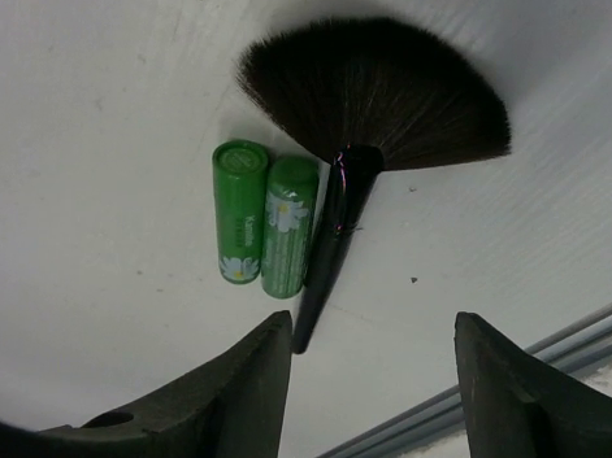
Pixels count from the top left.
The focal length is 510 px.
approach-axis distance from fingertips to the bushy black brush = 51 mm
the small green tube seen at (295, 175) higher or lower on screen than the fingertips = higher
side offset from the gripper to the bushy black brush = 2 mm right
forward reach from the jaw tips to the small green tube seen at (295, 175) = 56 mm
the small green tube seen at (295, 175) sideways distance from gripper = 26 mm left
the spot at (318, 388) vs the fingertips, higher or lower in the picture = lower
